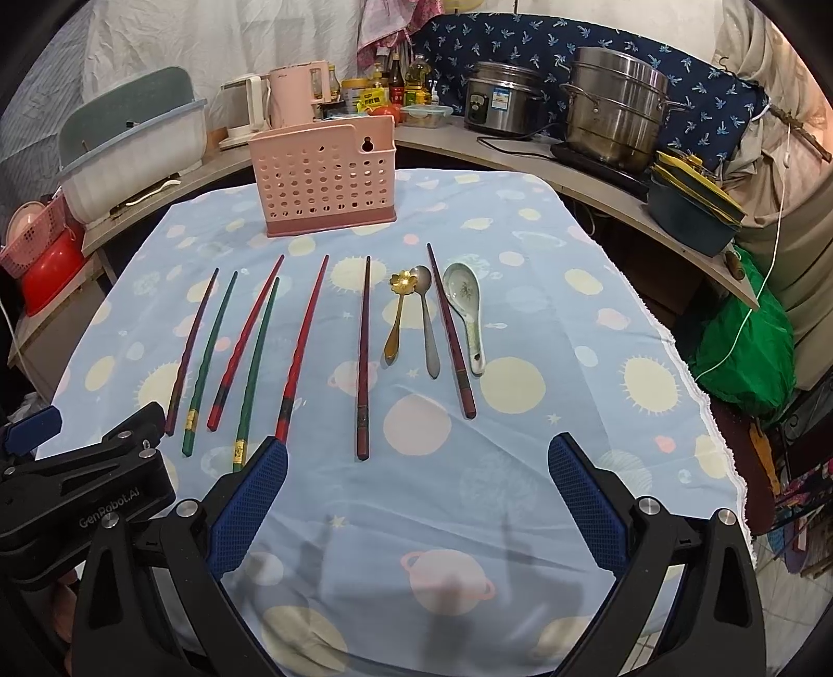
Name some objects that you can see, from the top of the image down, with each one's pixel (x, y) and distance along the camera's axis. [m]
pink electric kettle: [295, 89], 0.667 m
silver rice cooker: [502, 99], 0.731 m
pink plastic basket: [336, 173], 0.351 m
silver metal spoon: [423, 274], 0.331 m
gold flower spoon: [403, 283], 0.316 m
white ceramic spoon: [461, 285], 0.309 m
red chopstick: [224, 388], 0.235 m
red chopstick: [468, 403], 0.231 m
red chopstick: [286, 406], 0.227 m
green chopstick: [191, 418], 0.211 m
red chopstick: [362, 439], 0.213 m
green chopstick: [240, 448], 0.200 m

